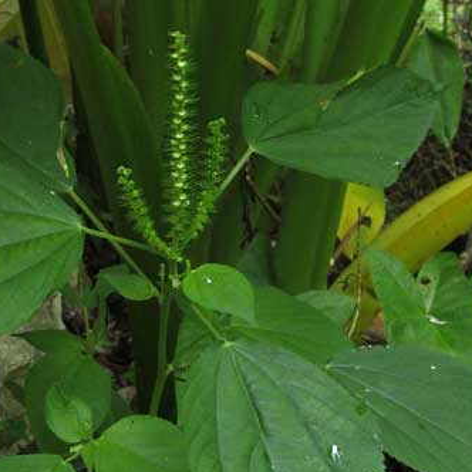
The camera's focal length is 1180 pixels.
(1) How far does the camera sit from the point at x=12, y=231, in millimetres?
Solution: Maybe 465mm.
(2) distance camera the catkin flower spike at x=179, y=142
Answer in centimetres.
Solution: About 45.8cm.
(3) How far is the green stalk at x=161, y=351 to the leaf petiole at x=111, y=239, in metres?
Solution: Best guess: 0.059m.
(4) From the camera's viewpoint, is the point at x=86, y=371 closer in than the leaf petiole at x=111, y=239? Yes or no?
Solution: no
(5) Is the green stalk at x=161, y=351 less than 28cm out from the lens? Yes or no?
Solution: no
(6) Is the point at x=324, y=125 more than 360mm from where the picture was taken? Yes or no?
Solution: yes
